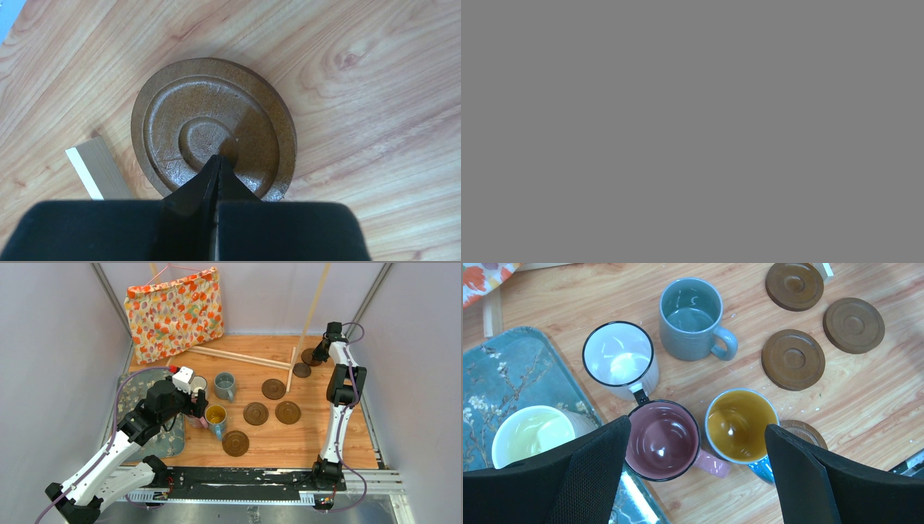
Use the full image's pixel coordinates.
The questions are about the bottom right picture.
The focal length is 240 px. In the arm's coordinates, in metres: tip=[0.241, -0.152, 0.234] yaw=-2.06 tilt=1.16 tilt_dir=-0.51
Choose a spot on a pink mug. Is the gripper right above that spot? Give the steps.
Pink mug: pixel (661, 440)
Going straight down, the gripper lands at: (692, 442)
Offset right in the image ≈ -0.045 m
Offset up in the image ≈ 0.010 m
Image right, in the arm's axes = (cos(yaw), sin(yaw)) = (cos(-2.06), sin(-2.06)) = (-0.470, -0.883)
Image up, in the arm's axes = (-sin(yaw), cos(yaw)) = (0.883, -0.470)
Move = offset right * image right + offset up * image up = -0.045 * (-0.470, -0.883) + 0.010 * (0.883, -0.470) = (0.030, 0.035) m
Goal = tip + move = (0.241, -0.152) + (0.030, 0.035) = (0.271, -0.117) m
Length of the move = sqrt(0.030^2 + 0.035^2) = 0.046 m
Lined up (within 0.02 m)? 0.046 >= 0.02, so no
